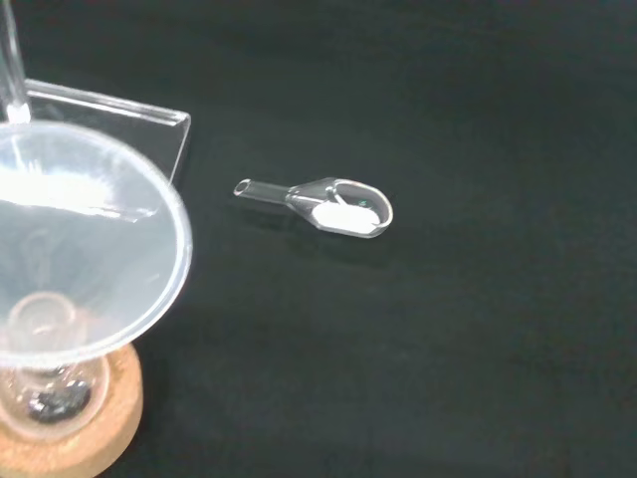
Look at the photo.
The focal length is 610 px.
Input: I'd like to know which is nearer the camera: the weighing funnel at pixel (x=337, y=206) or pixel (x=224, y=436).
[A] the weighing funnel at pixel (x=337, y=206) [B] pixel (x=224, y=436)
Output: B
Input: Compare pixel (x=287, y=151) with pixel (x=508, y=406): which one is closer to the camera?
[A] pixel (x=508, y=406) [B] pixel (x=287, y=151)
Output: A
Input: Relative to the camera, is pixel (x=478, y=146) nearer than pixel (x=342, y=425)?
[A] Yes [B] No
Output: B
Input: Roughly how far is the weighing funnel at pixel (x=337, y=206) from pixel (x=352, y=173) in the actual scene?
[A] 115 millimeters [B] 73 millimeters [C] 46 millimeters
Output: C
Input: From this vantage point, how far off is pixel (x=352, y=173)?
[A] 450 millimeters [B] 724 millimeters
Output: A
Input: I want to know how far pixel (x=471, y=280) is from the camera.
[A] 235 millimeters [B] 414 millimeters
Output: B
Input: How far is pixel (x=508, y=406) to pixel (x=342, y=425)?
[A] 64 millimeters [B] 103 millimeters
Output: B
